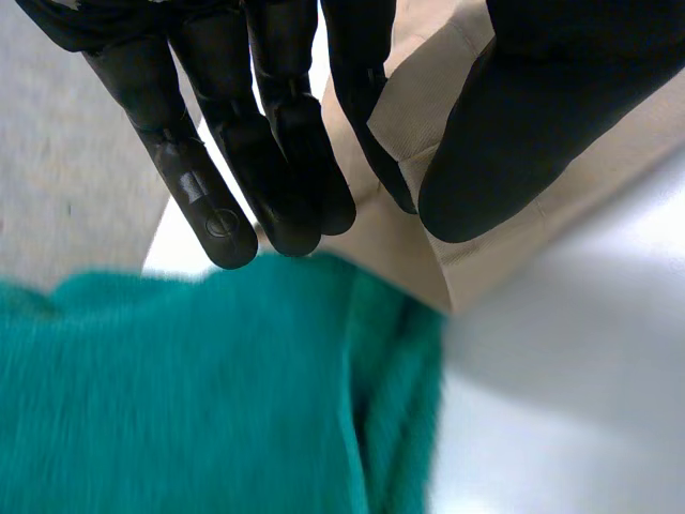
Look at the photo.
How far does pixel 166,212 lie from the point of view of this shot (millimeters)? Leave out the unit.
551

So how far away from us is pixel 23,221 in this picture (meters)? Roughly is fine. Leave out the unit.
0.47

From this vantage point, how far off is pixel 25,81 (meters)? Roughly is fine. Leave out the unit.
0.45

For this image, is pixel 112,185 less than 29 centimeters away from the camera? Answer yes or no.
no

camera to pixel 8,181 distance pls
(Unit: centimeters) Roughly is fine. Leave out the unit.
45

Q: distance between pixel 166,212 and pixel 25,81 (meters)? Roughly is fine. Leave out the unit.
0.20

